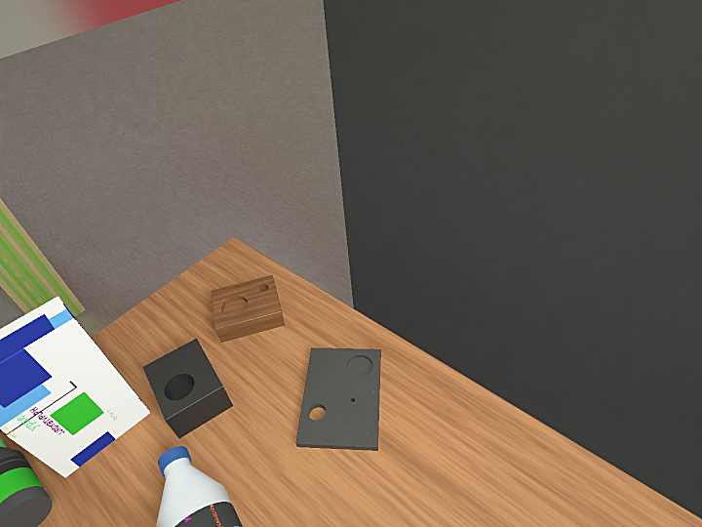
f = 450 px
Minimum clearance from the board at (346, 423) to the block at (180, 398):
85mm
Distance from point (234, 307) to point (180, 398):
140mm
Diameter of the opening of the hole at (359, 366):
33mm
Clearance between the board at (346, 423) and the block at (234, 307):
61mm
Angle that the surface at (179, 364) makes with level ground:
0°
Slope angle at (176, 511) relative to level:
14°
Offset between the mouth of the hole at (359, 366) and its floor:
4mm
